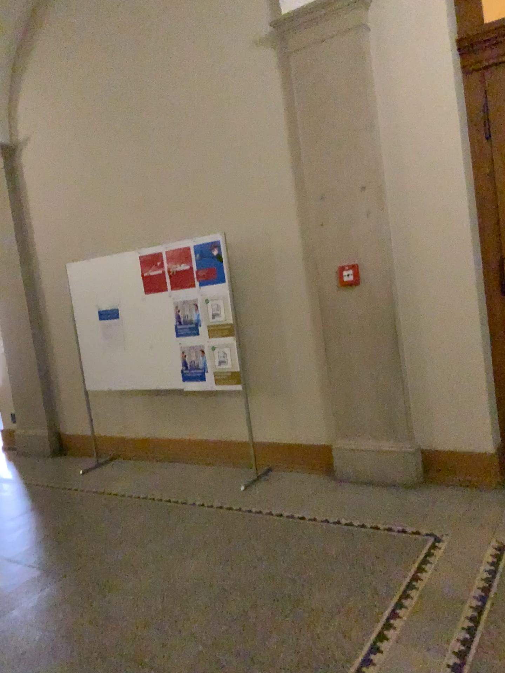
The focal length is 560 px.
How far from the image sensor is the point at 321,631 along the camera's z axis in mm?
2369

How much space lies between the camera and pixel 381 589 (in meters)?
2.62

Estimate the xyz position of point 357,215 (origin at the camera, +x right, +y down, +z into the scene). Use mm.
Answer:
(721, -769, 3777)

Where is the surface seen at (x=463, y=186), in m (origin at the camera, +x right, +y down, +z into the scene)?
(1.33, -0.89, 3.50)

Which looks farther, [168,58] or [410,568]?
[168,58]

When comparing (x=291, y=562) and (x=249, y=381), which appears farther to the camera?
(x=249, y=381)

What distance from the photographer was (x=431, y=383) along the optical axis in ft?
12.4

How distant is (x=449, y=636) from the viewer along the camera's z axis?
2.22 meters

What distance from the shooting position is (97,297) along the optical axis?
16.2 ft

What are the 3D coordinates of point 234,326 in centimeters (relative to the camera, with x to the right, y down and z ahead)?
(-14, -2, 441)

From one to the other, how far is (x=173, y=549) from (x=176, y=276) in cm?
211

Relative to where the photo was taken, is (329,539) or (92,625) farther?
(329,539)

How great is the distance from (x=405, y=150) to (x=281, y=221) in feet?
3.37

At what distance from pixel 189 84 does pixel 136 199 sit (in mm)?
1057

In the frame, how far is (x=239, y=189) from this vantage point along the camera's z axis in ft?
14.4

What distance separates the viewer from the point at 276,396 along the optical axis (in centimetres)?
447

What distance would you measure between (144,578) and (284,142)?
120 inches

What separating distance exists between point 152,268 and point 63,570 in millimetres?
2365

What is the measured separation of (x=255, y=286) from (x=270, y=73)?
62.1 inches

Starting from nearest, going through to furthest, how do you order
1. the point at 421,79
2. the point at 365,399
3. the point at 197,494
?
the point at 421,79, the point at 365,399, the point at 197,494

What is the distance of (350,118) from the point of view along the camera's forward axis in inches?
146

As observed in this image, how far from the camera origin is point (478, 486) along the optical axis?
362 centimetres

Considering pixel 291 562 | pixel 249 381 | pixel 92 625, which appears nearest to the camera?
pixel 92 625
